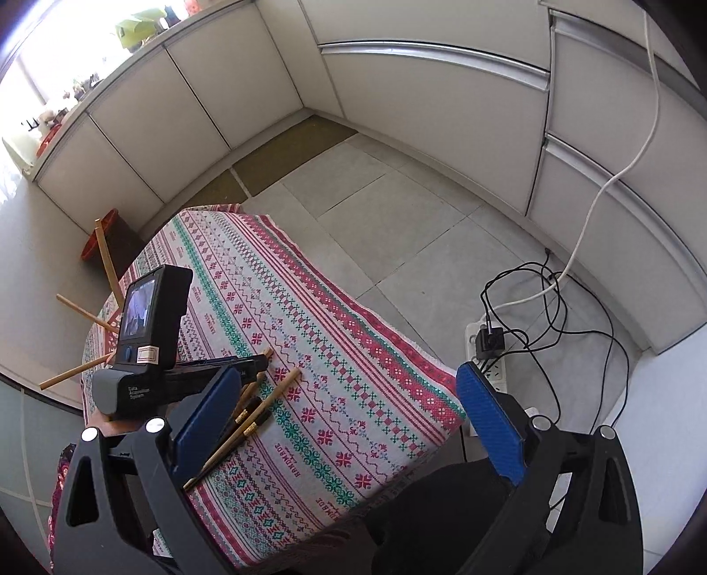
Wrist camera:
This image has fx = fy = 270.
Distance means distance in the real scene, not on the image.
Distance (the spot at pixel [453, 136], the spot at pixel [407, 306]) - 40.2 cm
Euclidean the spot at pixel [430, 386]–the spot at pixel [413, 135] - 65.4 cm
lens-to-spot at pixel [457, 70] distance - 34.9 cm
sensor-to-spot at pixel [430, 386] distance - 24.2 cm
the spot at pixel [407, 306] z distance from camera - 56.6 cm
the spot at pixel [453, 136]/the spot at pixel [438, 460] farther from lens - the spot at pixel [453, 136]
